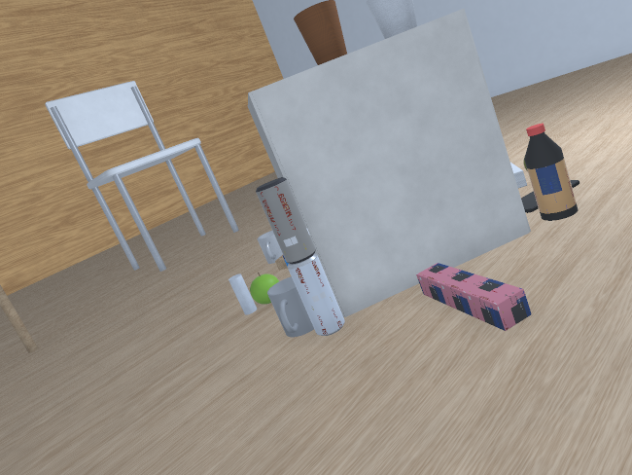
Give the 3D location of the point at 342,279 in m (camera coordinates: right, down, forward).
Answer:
(0.047, 0.073, 0.777)

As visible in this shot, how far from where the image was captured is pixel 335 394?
1.927 feet

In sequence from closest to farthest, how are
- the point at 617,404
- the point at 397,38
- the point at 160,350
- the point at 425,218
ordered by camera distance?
the point at 617,404
the point at 397,38
the point at 425,218
the point at 160,350

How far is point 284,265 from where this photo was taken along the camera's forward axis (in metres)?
1.22

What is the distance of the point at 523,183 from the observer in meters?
1.07

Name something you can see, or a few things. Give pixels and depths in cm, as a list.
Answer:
- mug [290, 308]: 78.0 cm
- box [475, 295]: 59.9 cm
- cylinder [242, 294]: 98.7 cm
- cup [322, 31]: 72.0 cm

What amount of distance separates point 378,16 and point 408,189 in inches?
11.92

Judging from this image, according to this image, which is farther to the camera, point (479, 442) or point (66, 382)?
point (66, 382)

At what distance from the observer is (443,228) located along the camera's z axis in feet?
2.58

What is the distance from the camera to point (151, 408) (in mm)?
762

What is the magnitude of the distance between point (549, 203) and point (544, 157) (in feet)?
0.29

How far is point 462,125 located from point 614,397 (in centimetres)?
48.7

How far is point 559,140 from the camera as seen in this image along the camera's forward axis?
135.9cm

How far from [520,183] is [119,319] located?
1.22 m

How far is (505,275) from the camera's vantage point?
0.70m

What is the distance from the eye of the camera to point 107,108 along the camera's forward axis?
2.17 m

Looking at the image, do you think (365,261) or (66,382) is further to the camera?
(66,382)

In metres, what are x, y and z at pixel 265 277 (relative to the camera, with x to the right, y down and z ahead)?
(-0.109, 0.088, 0.993)
